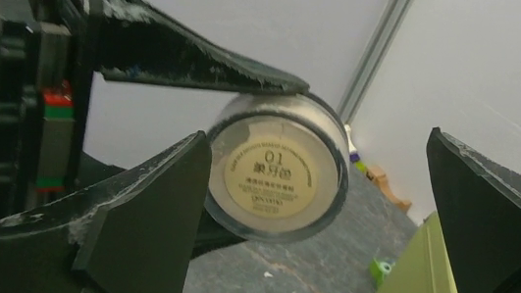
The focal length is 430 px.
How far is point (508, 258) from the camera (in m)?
0.086
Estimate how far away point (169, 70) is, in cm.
13.6
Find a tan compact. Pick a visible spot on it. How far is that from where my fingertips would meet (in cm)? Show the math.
Where the fingertips would meet: at (318, 141), depth ≈ 15.0 cm
Tan compact: at (277, 194), depth ≈ 16.6 cm
Forward = object depth - fingertip depth = 16.6 - 15.0 = 1.6 cm
Right of the fingertips ≈ -1.6 cm
Down from the fingertips ≈ 2.3 cm
Distance = sqrt(forward^2 + right^2 + down^2) = sqrt(1.6^2 + (-1.6)^2 + 2.3^2) = 3.2 cm
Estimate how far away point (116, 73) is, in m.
0.128
